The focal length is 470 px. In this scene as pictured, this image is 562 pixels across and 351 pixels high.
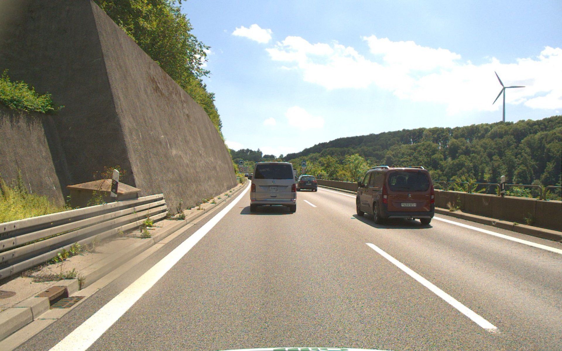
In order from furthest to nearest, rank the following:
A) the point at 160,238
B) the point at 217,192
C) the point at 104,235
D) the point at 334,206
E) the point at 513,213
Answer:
the point at 217,192 > the point at 334,206 > the point at 513,213 > the point at 160,238 > the point at 104,235

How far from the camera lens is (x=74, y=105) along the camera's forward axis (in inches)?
476

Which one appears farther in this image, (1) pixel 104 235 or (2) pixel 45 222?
(1) pixel 104 235

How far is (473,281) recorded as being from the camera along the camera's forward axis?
7052mm

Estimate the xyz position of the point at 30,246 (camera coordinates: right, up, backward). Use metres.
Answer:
(-3.45, -0.94, -6.38)

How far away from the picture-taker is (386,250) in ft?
32.4

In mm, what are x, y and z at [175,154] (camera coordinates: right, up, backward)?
(-4334, 698, -18530)

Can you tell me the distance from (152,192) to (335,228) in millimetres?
5375

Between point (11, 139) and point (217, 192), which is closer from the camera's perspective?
point (11, 139)

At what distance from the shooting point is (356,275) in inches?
291

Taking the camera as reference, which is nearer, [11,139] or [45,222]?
[45,222]

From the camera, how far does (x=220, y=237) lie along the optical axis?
11267 millimetres

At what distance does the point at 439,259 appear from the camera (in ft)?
29.4

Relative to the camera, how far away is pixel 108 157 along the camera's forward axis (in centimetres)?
1215

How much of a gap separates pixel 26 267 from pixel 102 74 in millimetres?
7442

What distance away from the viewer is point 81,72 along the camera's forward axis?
1228cm

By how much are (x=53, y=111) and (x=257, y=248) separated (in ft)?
19.8

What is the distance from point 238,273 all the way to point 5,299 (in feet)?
10.2

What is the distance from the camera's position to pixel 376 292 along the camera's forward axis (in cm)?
633

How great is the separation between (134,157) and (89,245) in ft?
15.5

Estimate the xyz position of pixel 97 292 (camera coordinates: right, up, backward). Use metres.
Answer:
(-2.39, -1.46, -6.03)

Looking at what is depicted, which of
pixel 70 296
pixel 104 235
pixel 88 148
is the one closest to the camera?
pixel 70 296

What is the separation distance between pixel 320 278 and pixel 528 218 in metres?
9.53
